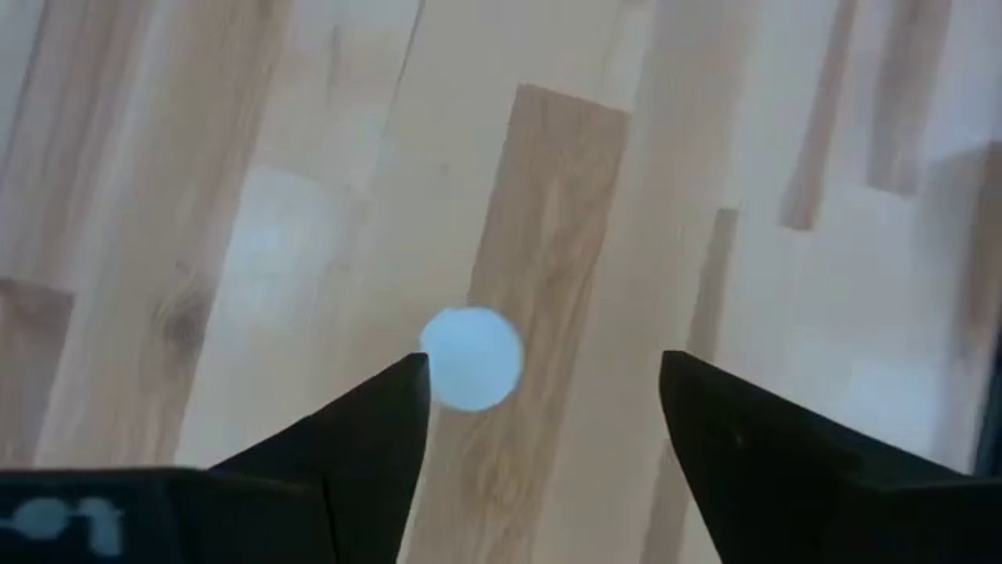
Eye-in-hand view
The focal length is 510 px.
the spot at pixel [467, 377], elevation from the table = 6.1 cm
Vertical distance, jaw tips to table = 8.5 cm
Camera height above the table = 19.2 cm
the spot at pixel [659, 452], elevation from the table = 0.0 cm
